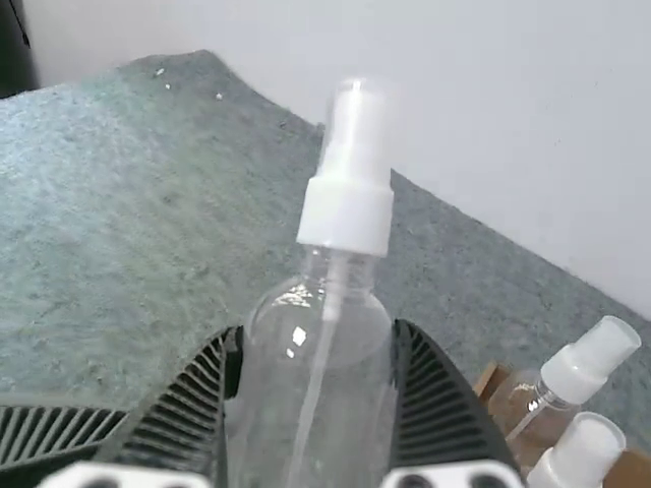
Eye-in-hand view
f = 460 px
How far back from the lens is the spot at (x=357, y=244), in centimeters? 11.2 centimeters
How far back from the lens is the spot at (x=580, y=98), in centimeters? 48.5 centimeters
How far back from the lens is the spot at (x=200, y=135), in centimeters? 61.3 centimeters
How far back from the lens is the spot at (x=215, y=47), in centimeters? 74.3 centimeters
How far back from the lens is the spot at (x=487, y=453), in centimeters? 8.4 centimeters
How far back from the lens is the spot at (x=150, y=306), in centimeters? 42.0 centimeters
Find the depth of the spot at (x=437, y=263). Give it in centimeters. 56.3 centimeters
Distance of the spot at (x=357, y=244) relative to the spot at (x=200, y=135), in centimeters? 55.3 centimeters
